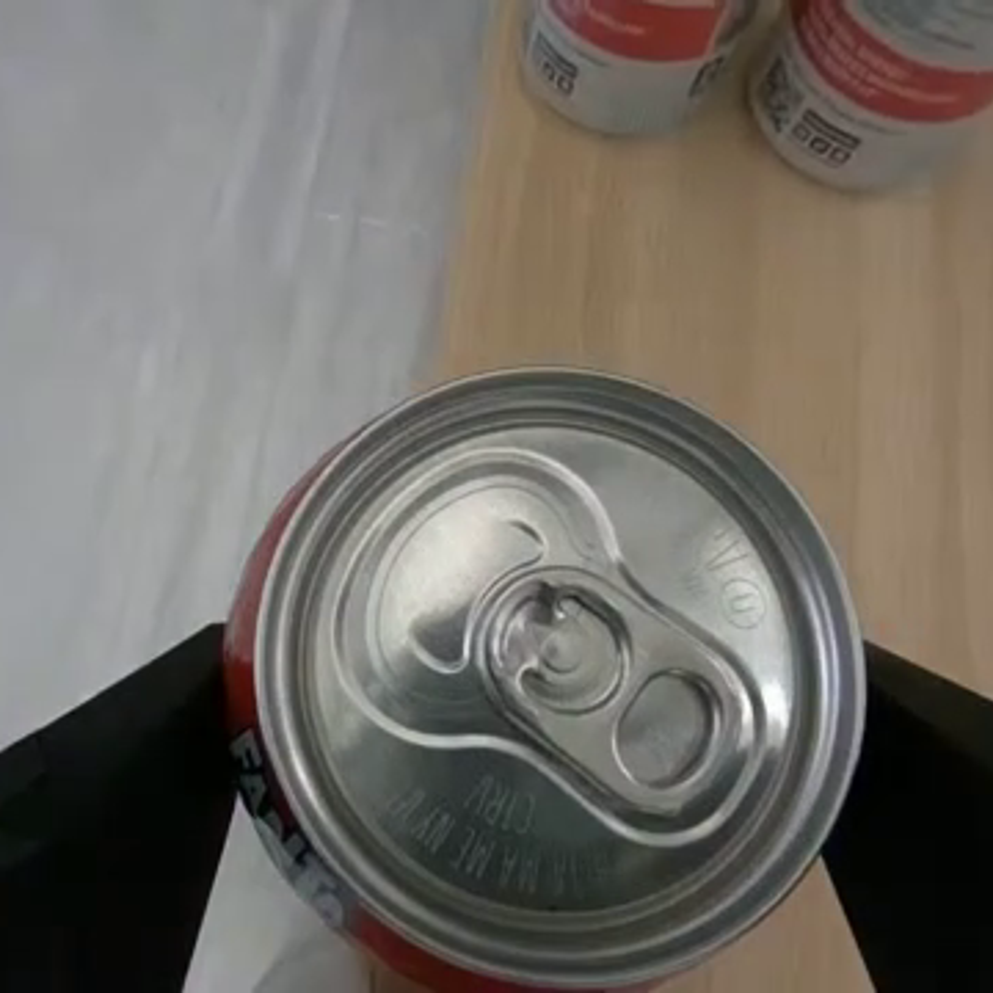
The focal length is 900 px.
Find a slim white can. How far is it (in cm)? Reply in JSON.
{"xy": [622, 56], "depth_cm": 21.2}
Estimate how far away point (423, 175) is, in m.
0.291
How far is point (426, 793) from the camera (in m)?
0.077
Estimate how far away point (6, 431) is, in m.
0.259
